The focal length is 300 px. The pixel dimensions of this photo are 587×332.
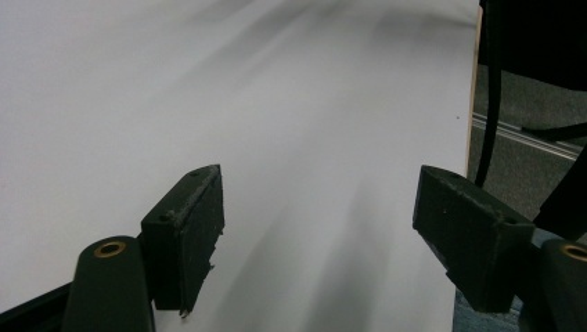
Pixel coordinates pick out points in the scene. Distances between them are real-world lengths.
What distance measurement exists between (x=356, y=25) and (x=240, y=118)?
15.7 centimetres

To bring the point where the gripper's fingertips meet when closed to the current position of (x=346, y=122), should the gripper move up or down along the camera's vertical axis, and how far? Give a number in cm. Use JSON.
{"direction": "up", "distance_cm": 3.5}

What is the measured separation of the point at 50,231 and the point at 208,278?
0.072m

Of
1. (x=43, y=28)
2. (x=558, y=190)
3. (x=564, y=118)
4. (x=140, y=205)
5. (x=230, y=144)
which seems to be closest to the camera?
(x=140, y=205)

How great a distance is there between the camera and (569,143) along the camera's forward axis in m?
1.099

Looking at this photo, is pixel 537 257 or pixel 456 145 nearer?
pixel 537 257

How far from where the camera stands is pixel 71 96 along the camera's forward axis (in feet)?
0.591

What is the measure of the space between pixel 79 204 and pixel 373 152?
0.490 ft

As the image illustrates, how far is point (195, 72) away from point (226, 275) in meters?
0.142

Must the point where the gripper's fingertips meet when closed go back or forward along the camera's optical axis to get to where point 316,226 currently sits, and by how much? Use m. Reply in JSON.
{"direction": "forward", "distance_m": 0.026}

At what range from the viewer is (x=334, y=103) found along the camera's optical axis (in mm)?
197

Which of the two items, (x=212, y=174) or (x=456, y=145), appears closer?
(x=212, y=174)

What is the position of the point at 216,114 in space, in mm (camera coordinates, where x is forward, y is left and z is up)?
(181, 46, 31)

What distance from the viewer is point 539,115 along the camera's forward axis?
119.0 centimetres

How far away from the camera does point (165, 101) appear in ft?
0.603

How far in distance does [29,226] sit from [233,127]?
0.103 m

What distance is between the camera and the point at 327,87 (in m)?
0.206

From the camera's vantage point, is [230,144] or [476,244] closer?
[476,244]

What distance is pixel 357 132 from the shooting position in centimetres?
18.1

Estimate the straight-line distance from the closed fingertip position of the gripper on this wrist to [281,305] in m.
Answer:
0.049

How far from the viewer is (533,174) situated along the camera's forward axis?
3.283 feet

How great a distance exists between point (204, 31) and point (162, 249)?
220 mm

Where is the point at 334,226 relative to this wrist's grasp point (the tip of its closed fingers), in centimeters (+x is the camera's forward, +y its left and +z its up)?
(2.7, -0.9, -2.1)

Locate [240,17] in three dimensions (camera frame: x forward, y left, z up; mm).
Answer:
(258, 46, 129)

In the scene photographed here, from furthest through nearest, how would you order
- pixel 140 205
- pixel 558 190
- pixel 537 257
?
pixel 558 190 → pixel 140 205 → pixel 537 257

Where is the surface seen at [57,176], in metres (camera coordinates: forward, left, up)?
(0.145, 0.115, -0.005)

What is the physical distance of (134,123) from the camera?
0.559ft
